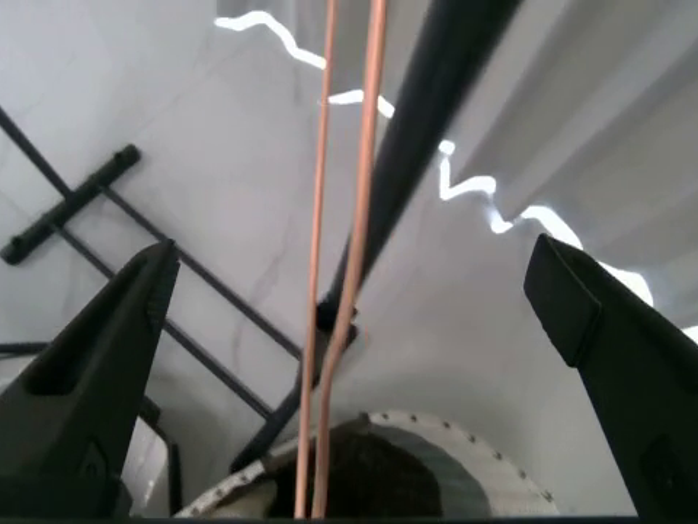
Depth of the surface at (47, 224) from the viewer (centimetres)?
106.5 centimetres
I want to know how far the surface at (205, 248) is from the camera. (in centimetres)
113.5 centimetres
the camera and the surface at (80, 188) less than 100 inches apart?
yep
